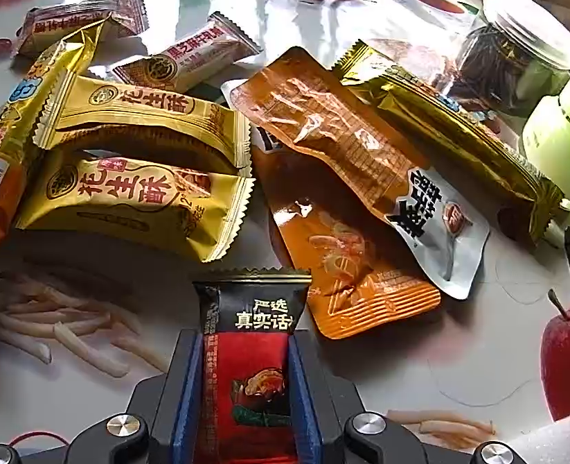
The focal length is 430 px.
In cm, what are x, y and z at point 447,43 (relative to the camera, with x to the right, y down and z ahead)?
(11.9, -13.3, 26.7)

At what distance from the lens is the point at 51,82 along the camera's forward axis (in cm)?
13.9

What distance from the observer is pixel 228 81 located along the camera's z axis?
18.7 cm

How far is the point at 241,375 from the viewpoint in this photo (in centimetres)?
10.9

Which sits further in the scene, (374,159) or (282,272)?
(374,159)

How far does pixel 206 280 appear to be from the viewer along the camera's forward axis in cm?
12.6

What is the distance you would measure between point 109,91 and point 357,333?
12.6 centimetres

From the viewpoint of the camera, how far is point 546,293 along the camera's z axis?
17.4 centimetres

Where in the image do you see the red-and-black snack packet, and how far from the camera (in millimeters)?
(248,367), 110 millimeters

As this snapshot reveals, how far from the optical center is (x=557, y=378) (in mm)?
154

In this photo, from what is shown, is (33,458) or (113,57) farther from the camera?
(113,57)

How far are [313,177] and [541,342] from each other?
0.409 feet

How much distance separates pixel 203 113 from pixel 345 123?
0.058 m

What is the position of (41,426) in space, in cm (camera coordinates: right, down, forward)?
(-7.2, 5.9, 10.4)

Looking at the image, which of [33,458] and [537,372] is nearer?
[33,458]

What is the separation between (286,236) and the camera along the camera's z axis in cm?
15.0

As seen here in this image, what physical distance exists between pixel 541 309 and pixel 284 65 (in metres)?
0.160

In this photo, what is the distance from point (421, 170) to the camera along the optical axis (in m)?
0.180
